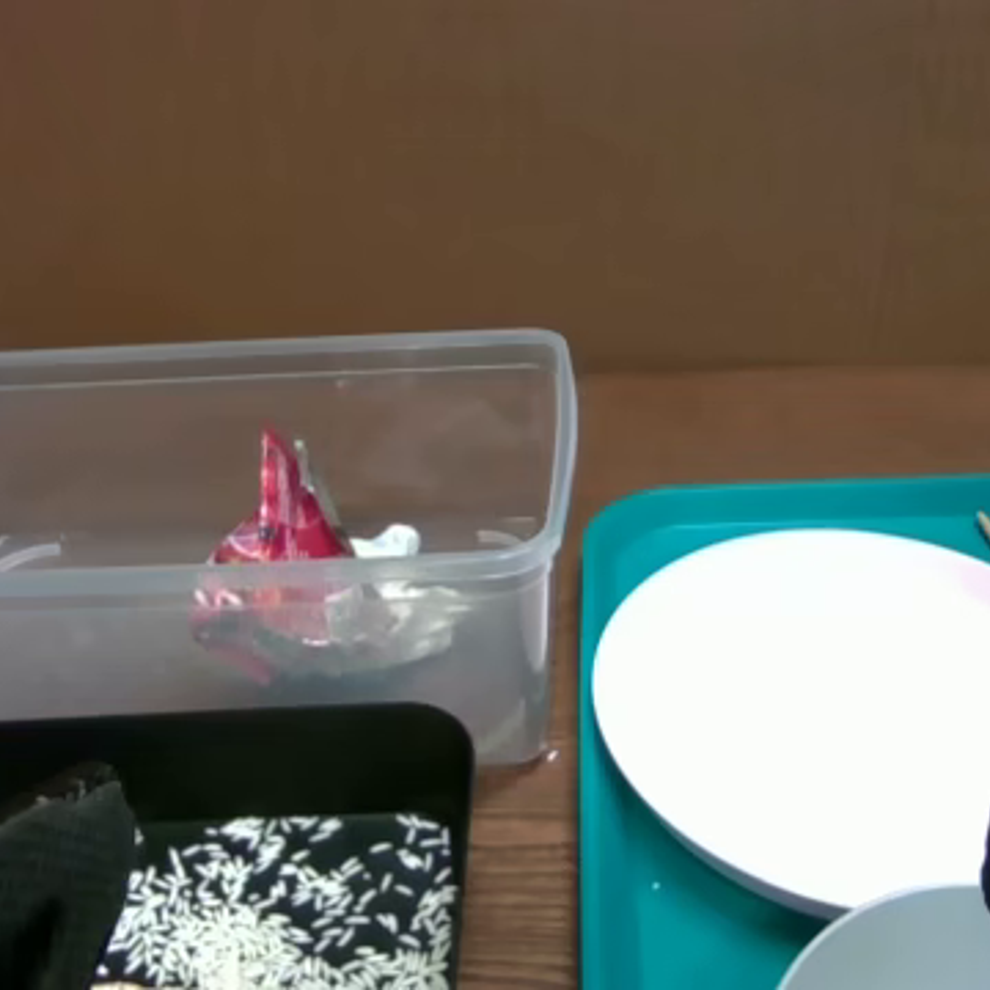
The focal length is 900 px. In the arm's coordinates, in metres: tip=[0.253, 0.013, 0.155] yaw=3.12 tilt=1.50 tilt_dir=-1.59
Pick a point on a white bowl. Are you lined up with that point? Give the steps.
White bowl: at (911, 944)
Where the gripper would land if lowered straight down: below the picture
Error right in the picture: about 0.080 m
Error up in the picture: about 0.065 m
Picture right, in the arm's axes = (cos(yaw), sin(yaw)) = (cos(3.12), sin(3.12)) = (-1.000, 0.022)
Picture up, in the arm's axes = (-sin(yaw), cos(yaw)) = (-0.022, -1.000)
Move = error right * picture right + error up * picture up = 0.080 * (-1.000, 0.022) + 0.065 * (-0.022, -1.000) = (-0.081, -0.063) m
Goal = tip + move = (0.253, 0.013) + (-0.081, -0.063) = (0.172, -0.050) m
Distance to move = sqrt((-0.081)^2 + (-0.063)^2) = 0.103 m
Lined up (within 0.02 m)? 0.103 >= 0.02, so no
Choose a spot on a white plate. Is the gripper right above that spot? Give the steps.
White plate: at (845, 675)
Where the gripper would land if lowered straight down: below the picture
Error right in the picture: about 0.103 m
Error up in the picture: about 0.194 m
Picture right, in the arm's axes = (cos(yaw), sin(yaw)) = (cos(3.12), sin(3.12)) = (-1.000, 0.022)
Picture up, in the arm's axes = (-sin(yaw), cos(yaw)) = (-0.022, -1.000)
Move = error right * picture right + error up * picture up = 0.103 * (-1.000, 0.022) + 0.194 * (-0.022, -1.000) = (-0.107, -0.192) m
Goal = tip + move = (0.253, 0.013) + (-0.107, -0.192) = (0.146, -0.179) m
Distance to move = sqrt((-0.107)^2 + (-0.192)^2) = 0.220 m
Lined up (within 0.02 m)? 0.220 >= 0.02, so no
